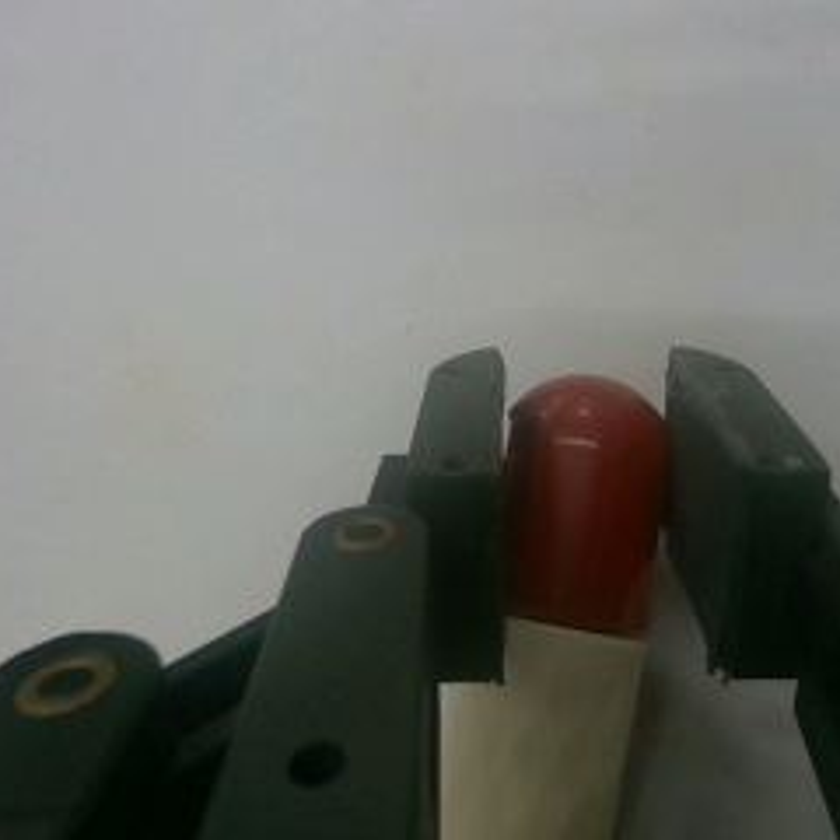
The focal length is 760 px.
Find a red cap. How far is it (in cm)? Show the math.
Location: (586, 453)
Endpoints: (568, 624), (597, 381)
Apparent size = sqrt((597 - 568)^2 + (624 - 381)^2) = 245 px
True size: about 3.0 cm
Distance = focal length * true size / apparent size = 760 * 3.0 / 245 = 9.3 cm
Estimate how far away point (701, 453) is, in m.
0.085
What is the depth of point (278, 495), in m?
0.141
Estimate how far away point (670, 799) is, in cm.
10.6
